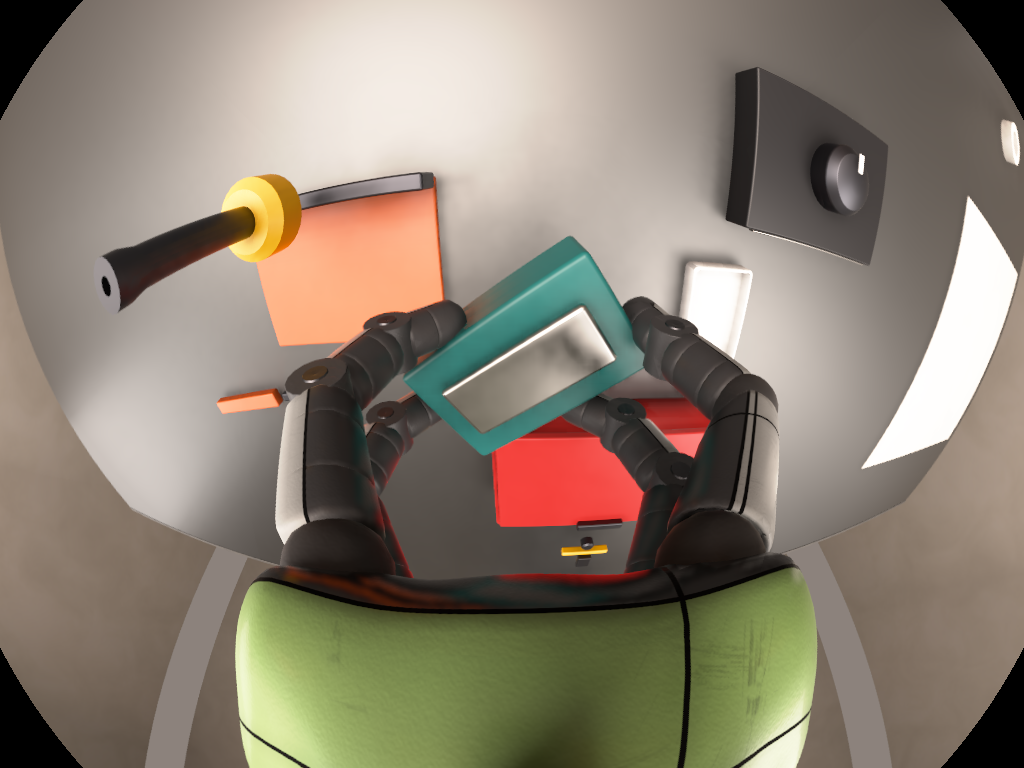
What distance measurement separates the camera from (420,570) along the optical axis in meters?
0.542

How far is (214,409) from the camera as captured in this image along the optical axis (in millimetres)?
337

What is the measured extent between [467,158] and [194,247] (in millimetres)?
182

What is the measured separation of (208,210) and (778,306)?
21.59 inches

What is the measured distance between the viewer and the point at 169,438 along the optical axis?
1.240ft

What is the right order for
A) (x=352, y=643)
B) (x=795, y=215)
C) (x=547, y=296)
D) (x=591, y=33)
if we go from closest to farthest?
(x=352, y=643), (x=547, y=296), (x=591, y=33), (x=795, y=215)

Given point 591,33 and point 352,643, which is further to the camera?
point 591,33

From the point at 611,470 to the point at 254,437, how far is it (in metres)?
0.430

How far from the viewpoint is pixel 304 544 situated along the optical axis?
0.040 meters

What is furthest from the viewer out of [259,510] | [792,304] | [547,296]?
[259,510]

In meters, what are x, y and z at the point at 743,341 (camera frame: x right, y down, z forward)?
(0.226, -0.041, 0.285)

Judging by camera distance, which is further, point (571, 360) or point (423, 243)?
point (423, 243)

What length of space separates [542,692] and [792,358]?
0.413 metres

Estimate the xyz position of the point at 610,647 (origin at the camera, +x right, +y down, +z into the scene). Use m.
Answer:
(0.009, 0.024, 0.025)

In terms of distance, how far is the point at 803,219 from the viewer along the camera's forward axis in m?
0.185

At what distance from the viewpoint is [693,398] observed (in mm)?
87

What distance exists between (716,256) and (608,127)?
0.136 meters

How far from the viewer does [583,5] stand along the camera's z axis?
13.3cm

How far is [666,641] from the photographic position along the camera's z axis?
25mm

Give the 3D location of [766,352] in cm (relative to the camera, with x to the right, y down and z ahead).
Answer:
(26.3, -3.3, 29.1)

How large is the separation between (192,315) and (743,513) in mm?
456

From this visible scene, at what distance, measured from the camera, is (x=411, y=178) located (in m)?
0.177

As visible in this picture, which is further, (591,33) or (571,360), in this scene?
(591,33)
